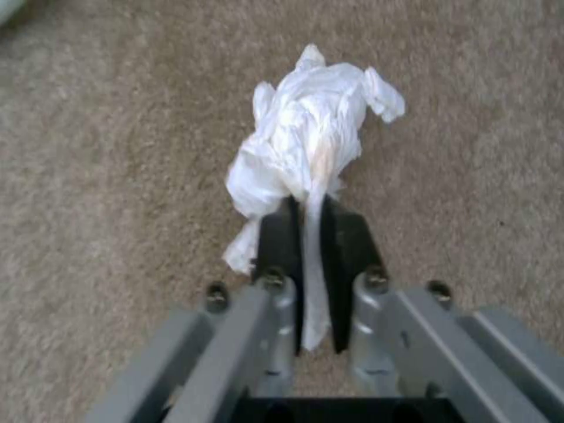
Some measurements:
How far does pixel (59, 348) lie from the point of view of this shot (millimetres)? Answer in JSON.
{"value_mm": 124}
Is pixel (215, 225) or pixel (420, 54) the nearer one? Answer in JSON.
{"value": "pixel (215, 225)"}
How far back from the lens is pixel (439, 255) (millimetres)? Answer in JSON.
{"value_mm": 163}
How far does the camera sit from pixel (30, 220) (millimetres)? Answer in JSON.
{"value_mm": 130}
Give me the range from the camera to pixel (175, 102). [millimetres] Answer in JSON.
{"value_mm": 149}
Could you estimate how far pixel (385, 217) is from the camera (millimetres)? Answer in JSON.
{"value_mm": 160}
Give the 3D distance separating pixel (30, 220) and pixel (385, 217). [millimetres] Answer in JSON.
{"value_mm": 176}
